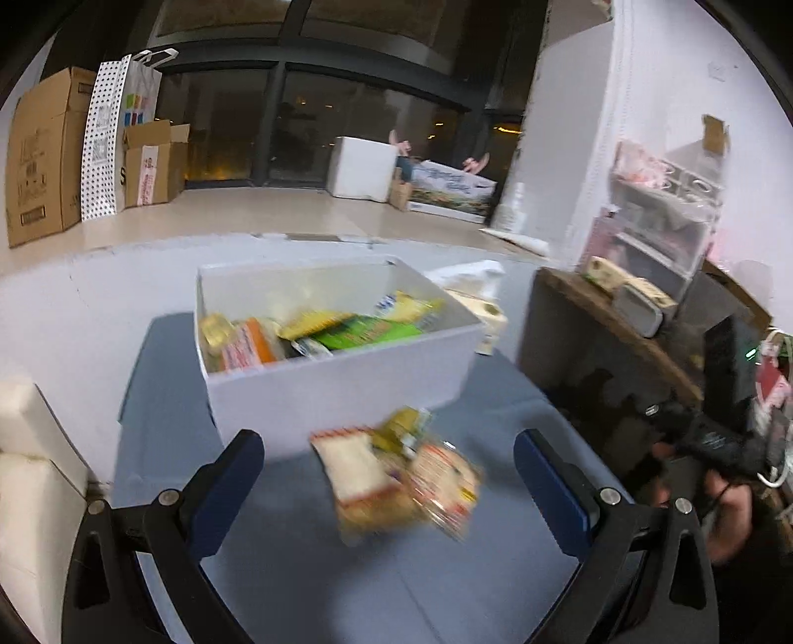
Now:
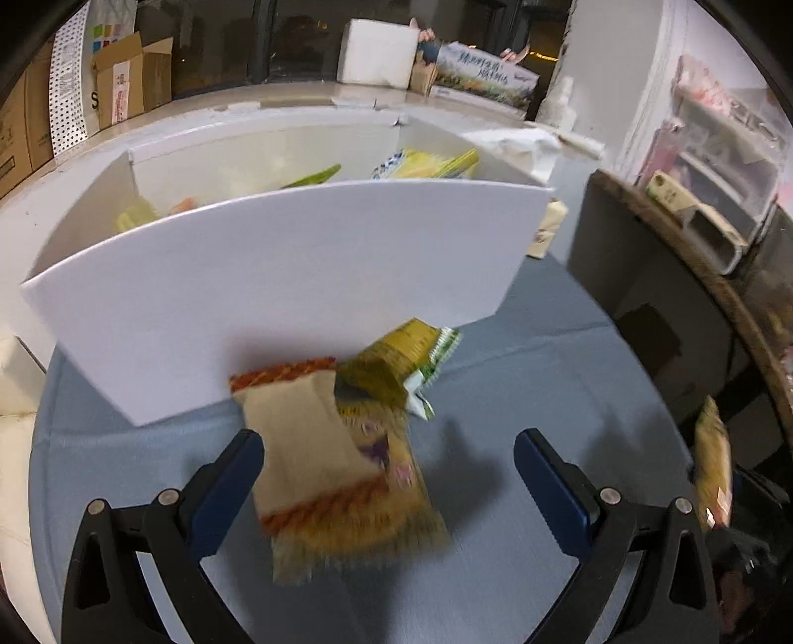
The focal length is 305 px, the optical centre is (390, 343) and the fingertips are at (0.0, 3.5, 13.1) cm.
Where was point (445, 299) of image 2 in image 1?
[424, 394]
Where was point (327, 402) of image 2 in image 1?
[367, 448]
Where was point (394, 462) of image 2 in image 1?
[403, 480]
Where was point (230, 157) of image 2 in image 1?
[275, 286]
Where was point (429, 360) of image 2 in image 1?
[417, 429]
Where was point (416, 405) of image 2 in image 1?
[410, 453]
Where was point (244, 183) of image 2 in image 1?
[283, 304]
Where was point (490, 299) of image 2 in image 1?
[451, 391]
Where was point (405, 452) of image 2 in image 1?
[407, 475]
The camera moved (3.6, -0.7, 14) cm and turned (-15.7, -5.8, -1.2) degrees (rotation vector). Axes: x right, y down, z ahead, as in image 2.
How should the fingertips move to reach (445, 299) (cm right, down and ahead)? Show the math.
In image 1: (424, 394)
Lens distortion: too large to triangulate
Estimated depth ≈ 19.0 cm
Right of the camera = (x − centre x) × depth / focal length = (445 − 390) × 19.0 / 305 = 3.4 cm
Down from the camera = (y − centre y) × depth / focal length = (299 − 343) × 19.0 / 305 = -2.7 cm
From the fingertips = (right, down, depth) − fingertips = (3.4, -2.7, 19.0) − (0.0, 3.5, 13.1) = (3.4, -6.2, 5.9) cm
Between the fingers? no
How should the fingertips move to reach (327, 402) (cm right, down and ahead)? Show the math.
In image 1: (367, 448)
Lens distortion: small
Corrected for the turn = (367, 448) rotated by (15.7, 5.8, 1.2) degrees = (397, 360)
Disparity in x = 397 − 327 = 70 px
Pixels from centre = 397 − 390 = 7 px
Depth = (focal length × move right − pixels from centre × move ahead) / disparity = (305 × 3.6 − 7 × 14) / 70 = (1098 − 98) / 70 = 1000 / 70 = 14.3 cm
Right of the camera = (x − centre x) × depth / focal length = (327 − 390) × 14.3 / 305 = -3.0 cm
Down from the camera = (y − centre y) × depth / focal length = (402 − 343) × 14.3 / 305 = 2.8 cm
From the fingertips = (right, down, depth) − fingertips = (-3.0, 2.8, 14.3) − (0.0, 3.5, 13.1) = (-3.0, -0.7, 1.2) cm
Between the fingers? maybe
